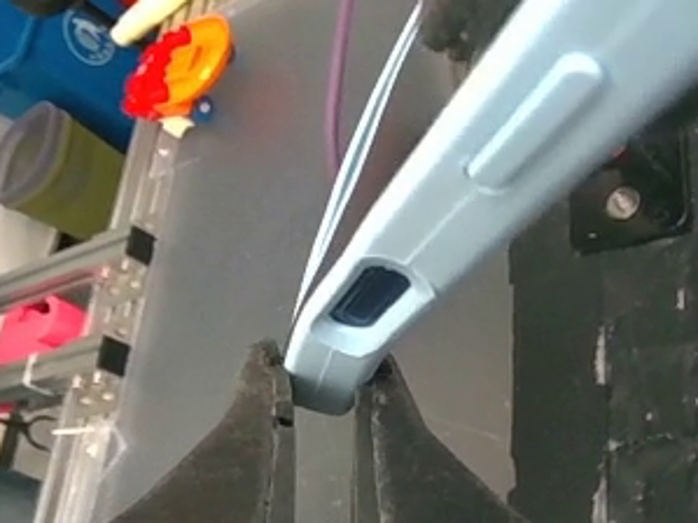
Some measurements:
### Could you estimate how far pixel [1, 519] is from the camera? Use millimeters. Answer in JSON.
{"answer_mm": 1012}

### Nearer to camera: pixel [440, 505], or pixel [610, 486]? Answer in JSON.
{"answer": "pixel [440, 505]"}

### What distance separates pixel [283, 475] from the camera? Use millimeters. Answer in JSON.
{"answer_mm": 96}

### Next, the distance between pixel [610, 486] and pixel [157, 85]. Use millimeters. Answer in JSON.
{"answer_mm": 596}

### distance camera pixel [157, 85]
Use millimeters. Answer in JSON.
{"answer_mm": 880}

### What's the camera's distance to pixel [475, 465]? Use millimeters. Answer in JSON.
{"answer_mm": 517}

